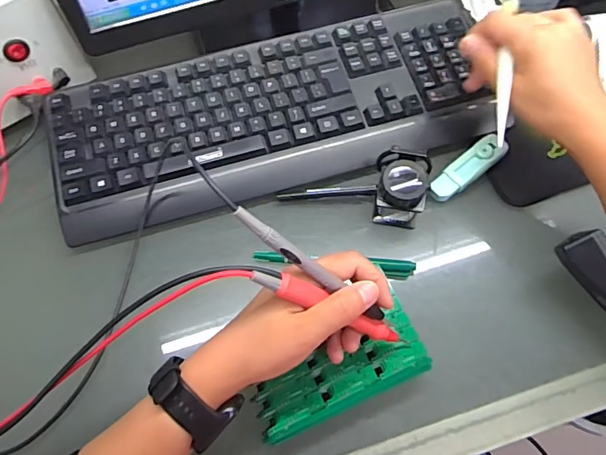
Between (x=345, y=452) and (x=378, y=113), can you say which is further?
(x=378, y=113)

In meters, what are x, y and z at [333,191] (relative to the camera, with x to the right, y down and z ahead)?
(0.029, -0.033, 0.430)

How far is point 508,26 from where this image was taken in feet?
1.155

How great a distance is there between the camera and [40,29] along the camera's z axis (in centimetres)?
42.2

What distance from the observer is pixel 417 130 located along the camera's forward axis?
17.46 inches

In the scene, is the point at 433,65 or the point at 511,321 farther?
the point at 433,65

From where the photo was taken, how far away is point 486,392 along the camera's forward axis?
0.364m

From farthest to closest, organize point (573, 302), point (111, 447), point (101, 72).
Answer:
point (101, 72) > point (573, 302) > point (111, 447)

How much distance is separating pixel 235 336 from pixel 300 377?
0.255 feet

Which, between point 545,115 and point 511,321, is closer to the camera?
point 545,115

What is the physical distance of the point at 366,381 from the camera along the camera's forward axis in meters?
0.340

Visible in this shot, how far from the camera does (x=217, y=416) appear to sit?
0.292 m

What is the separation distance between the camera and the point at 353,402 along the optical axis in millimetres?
338

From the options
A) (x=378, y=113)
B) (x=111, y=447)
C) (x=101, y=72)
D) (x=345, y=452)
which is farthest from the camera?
(x=101, y=72)

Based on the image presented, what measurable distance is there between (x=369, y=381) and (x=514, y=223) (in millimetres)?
204

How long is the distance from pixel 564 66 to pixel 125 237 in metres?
0.381

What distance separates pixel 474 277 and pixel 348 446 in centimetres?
17.4

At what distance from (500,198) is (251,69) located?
27.1 centimetres

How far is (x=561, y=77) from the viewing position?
1.107 ft

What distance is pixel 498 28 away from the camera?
36.0 cm

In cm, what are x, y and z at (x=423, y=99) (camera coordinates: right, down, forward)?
(11.7, -12.4, 44.7)

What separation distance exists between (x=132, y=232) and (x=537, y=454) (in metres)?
0.510

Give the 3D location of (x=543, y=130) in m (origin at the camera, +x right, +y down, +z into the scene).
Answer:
(0.186, -0.075, 0.356)
